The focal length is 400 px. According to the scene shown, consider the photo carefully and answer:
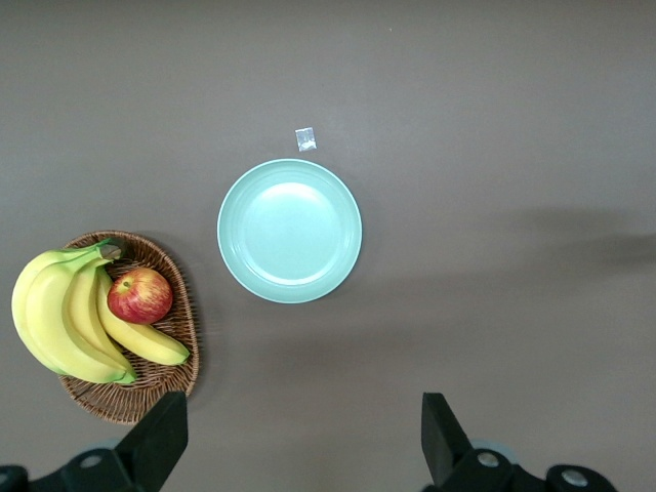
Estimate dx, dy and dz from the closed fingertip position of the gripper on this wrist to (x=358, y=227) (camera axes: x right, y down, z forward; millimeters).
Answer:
(48, -95, 384)

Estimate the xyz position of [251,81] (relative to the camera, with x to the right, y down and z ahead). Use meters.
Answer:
(-0.110, -0.233, 0.545)

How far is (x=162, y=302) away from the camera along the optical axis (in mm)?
533

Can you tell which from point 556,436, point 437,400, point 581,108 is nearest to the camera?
point 437,400

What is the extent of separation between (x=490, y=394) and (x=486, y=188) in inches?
12.02

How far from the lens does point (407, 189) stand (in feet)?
1.837

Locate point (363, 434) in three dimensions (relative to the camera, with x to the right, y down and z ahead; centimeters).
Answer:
(4.9, 27.8, 60.0)

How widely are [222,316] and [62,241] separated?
257 mm

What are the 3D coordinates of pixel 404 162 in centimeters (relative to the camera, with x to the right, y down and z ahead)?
(10.2, -12.3, 55.6)

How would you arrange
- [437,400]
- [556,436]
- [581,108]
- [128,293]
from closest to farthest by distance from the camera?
[437,400] → [128,293] → [581,108] → [556,436]

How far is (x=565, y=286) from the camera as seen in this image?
22.60 inches

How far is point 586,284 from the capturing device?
0.574 meters

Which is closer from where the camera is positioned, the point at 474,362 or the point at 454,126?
the point at 454,126

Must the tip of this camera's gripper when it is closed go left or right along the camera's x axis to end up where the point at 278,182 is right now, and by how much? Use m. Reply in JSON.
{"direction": "left", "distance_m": 0.063}

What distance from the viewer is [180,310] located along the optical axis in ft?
1.859

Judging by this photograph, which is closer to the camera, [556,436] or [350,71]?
[350,71]

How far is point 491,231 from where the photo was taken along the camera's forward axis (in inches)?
22.27

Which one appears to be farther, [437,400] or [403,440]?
[403,440]

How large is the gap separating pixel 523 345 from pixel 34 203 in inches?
29.16

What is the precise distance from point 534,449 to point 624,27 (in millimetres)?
614

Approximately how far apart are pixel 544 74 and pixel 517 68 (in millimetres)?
39

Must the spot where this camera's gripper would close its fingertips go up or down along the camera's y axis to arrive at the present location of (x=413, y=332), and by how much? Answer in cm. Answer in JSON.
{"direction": "down", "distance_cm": 5.8}

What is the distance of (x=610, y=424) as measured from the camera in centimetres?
59.5

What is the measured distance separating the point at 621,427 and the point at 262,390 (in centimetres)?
54.4

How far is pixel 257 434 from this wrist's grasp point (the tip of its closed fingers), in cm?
49.7

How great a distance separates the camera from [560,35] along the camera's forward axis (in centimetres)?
53.6

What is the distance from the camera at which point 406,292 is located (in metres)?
0.575
